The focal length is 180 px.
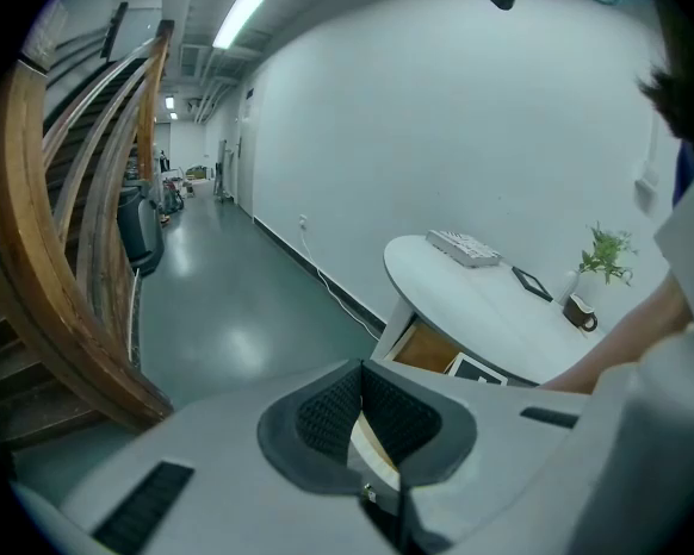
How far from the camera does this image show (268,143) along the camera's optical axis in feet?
5.022

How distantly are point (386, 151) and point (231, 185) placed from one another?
305.9 cm

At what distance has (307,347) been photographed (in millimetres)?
1005

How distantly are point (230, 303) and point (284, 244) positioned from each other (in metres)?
0.840

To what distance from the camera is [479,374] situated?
0.156m

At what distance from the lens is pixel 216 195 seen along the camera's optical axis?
9.324 ft

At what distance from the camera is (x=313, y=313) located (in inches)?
48.04

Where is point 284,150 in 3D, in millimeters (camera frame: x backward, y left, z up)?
(-1377, 574, 1136)

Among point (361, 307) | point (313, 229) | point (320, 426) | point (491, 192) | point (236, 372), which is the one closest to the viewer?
point (320, 426)

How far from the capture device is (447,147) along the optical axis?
1.903 ft

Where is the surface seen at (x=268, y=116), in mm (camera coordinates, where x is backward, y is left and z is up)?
(-1421, 839, 1680)

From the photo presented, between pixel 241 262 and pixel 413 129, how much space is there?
1.629 meters

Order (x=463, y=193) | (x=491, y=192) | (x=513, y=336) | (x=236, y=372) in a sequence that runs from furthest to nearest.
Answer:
(x=236, y=372)
(x=463, y=193)
(x=491, y=192)
(x=513, y=336)

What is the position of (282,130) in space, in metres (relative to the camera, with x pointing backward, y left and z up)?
(-1.328, 0.612, 1.344)

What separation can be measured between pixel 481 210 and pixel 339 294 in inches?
41.34

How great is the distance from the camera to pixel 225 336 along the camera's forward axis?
927 millimetres

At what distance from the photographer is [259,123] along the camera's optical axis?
1593 mm

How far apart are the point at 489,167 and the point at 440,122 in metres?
0.288

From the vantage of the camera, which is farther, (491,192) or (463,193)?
(463,193)

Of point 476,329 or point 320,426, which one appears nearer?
point 320,426

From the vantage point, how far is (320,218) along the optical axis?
4.189 feet

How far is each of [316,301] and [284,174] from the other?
46.25 inches

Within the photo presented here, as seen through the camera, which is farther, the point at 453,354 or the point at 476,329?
the point at 453,354
